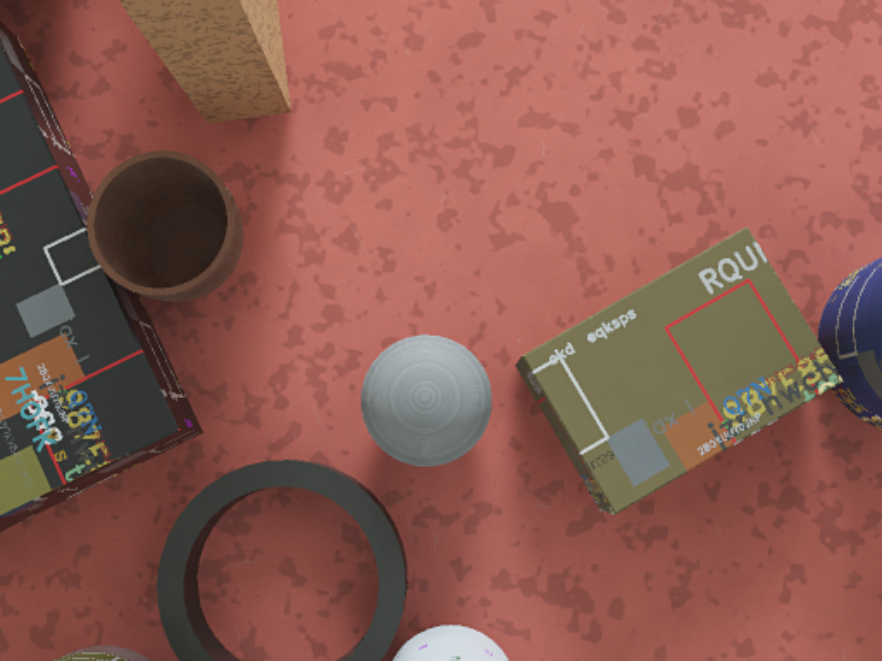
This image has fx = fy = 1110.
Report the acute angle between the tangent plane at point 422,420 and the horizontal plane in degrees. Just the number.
20
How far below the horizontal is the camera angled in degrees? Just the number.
83
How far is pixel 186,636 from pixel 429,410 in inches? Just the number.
5.1
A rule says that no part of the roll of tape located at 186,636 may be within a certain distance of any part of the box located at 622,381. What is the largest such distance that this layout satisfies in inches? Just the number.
3.0
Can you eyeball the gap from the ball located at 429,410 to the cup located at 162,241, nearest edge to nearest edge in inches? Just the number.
2.6
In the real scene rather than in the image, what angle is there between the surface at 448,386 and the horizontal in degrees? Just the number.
23
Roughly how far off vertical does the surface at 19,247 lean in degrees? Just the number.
90
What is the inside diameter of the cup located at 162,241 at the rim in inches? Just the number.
2.0
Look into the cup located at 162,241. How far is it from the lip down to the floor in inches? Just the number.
1.8
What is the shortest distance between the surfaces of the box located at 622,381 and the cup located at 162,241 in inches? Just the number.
4.6
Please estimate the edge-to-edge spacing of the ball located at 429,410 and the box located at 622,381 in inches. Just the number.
0.6
